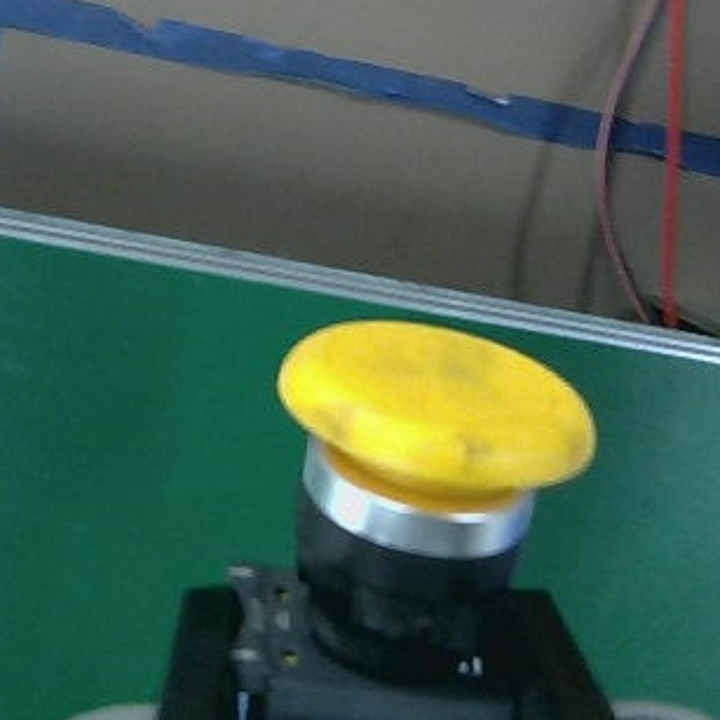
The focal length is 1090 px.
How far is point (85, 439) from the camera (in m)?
0.210
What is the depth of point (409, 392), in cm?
14.6
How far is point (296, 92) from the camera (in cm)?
27.2
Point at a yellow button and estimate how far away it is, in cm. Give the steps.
Location: (437, 411)
Endpoints: (279, 372), (589, 457)
Span in pixels = sqrt((589 - 279)^2 + (457 - 372)^2) = 321 px
Physical span: about 4.3 cm
Distance = focal length * physical span / span in pixels = 1090 * 4.3 / 321 = 14.6 cm
